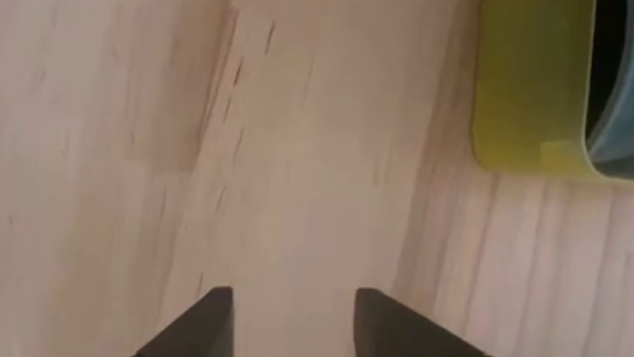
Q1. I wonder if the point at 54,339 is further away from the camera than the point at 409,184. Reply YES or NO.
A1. NO

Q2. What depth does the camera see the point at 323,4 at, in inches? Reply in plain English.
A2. The point at 323,4 sits about 9.7 in away.

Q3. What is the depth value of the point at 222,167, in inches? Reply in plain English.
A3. The depth is 8.7 in.

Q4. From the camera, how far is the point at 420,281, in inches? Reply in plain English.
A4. 10.6 in or so.

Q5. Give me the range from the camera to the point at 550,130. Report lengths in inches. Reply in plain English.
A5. Around 9.8 in.

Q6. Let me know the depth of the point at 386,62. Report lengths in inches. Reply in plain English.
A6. The camera is 10.4 in from the point at 386,62.

